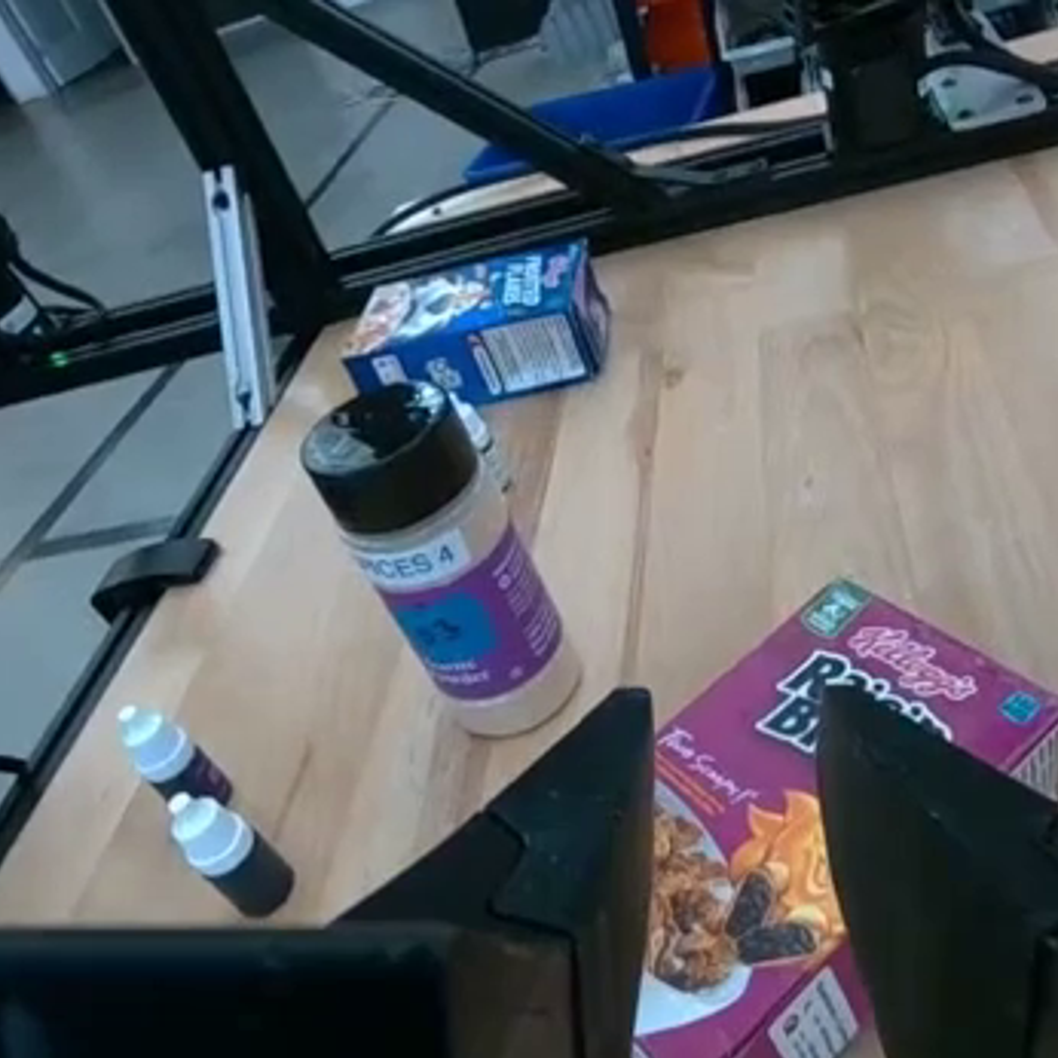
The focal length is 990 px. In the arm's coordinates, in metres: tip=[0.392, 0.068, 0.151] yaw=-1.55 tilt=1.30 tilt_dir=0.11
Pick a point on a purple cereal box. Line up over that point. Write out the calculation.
Purple cereal box: pixel (747, 753)
Spot straight below the gripper: below the picture
Offset right in the picture ≈ -0.015 m
Offset up in the picture ≈ 0.085 m
Picture right, in the arm's axes = (cos(yaw), sin(yaw)) = (cos(-1.55), sin(-1.55)) = (0.021, -1.000)
Picture up, in the arm's axes = (-sin(yaw), cos(yaw)) = (1.000, 0.021)
Move = offset right * picture right + offset up * picture up = -0.015 * (0.021, -1.000) + 0.085 * (1.000, 0.021) = (0.085, 0.017) m
Goal = tip + move = (0.392, 0.068) + (0.085, 0.017) = (0.477, 0.085) m
Length of the move = sqrt(0.085^2 + 0.017^2) = 0.087 m
Lined up already (within 0.02 m)? 0.087 >= 0.02, so no
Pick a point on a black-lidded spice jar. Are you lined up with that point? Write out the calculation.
Black-lidded spice jar: pixel (441, 551)
Spot straight below the gripper: below the picture
Offset right in the picture ≈ -0.087 m
Offset up in the picture ≈ 0.143 m
Picture right, in the arm's axes = (cos(yaw), sin(yaw)) = (cos(-1.55), sin(-1.55)) = (0.021, -1.000)
Picture up, in the arm's axes = (-sin(yaw), cos(yaw)) = (1.000, 0.021)
Move = offset right * picture right + offset up * picture up = -0.087 * (0.021, -1.000) + 0.143 * (1.000, 0.021) = (0.141, 0.090) m
Goal = tip + move = (0.392, 0.068) + (0.141, 0.090) = (0.533, 0.158) m
Length of the move = sqrt(0.141^2 + 0.090^2) = 0.167 m
Lined up (within 0.02 m)? 0.167 >= 0.02, so no
